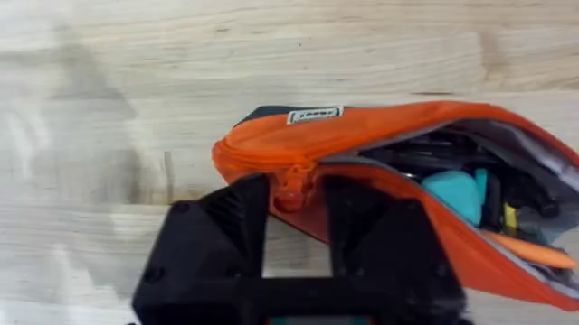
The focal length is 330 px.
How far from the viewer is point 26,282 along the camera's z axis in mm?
298

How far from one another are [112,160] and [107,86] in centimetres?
6.5

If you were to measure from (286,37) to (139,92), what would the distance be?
0.134m

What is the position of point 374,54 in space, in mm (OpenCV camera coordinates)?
(63, -80, 255)

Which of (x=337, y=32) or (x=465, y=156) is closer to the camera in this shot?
(x=465, y=156)

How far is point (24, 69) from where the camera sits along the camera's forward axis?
30.0 cm

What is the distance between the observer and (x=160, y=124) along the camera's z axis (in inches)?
11.04

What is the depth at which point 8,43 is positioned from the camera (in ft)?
0.995

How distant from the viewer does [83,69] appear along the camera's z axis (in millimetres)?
292

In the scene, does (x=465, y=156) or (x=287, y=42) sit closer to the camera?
(x=465, y=156)

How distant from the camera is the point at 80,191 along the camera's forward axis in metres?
0.291

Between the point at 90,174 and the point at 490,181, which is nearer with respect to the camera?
the point at 490,181

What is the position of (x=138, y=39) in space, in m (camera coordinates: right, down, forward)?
(-0.133, -0.102, 0.284)

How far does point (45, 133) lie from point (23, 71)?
6.1cm

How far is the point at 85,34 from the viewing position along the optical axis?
29.2cm

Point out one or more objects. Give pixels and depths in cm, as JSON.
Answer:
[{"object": "small white label", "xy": [315, 114], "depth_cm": 22.0}]

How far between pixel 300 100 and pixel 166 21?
13.5cm

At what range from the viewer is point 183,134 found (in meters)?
0.277
